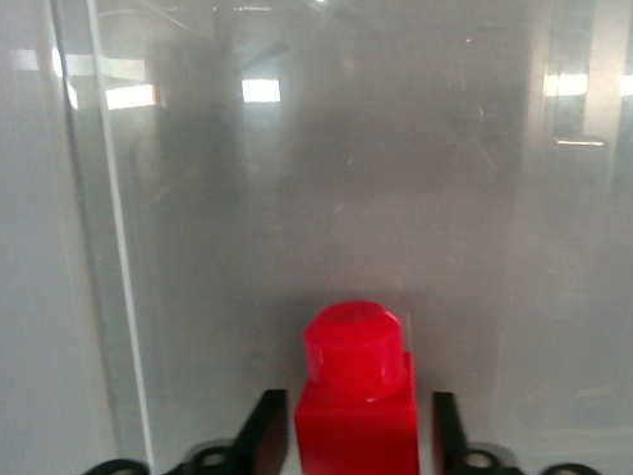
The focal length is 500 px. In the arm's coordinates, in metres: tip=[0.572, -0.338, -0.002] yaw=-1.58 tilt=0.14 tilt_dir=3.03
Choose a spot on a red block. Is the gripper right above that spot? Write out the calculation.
Red block: at (357, 456)
Where the gripper would land: (357, 437)
Error right in the picture ~ 0.003 m
Error up in the picture ~ 0.018 m (measured in the arm's xy plane; from this camera angle, the point appears below the landing spot)
Picture right, in the arm's axes = (cos(yaw), sin(yaw)) = (cos(-1.58), sin(-1.58)) = (-0.009, -1.000)
Picture up, in the arm's axes = (-sin(yaw), cos(yaw)) = (1.000, -0.009)
Move = error right * picture right + error up * picture up = 0.003 * (-0.009, -1.000) + 0.018 * (1.000, -0.009) = (0.018, -0.003) m
Target = tip + move = (0.572, -0.338) + (0.018, -0.003) = (0.590, -0.341) m
Distance to move = sqrt(0.018**2 + (-0.003)**2) = 0.018 m
Lined up (within 0.02 m)? 0.018 < 0.02, so yes
